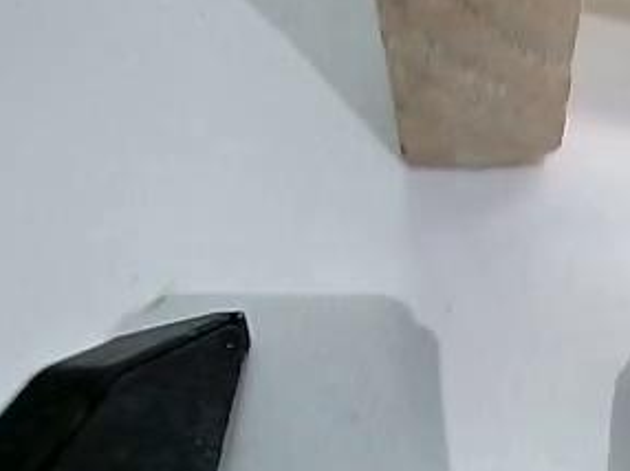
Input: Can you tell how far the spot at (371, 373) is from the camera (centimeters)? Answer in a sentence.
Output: It's about 10.5 centimeters away.
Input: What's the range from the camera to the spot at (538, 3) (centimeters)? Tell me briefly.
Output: Roughly 9.0 centimeters from the viewpoint.
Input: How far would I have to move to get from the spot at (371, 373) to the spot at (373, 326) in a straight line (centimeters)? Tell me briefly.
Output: Estimated: 0.8 centimeters.
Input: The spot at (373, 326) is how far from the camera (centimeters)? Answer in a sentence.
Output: The spot at (373, 326) sits about 10.9 centimeters away.
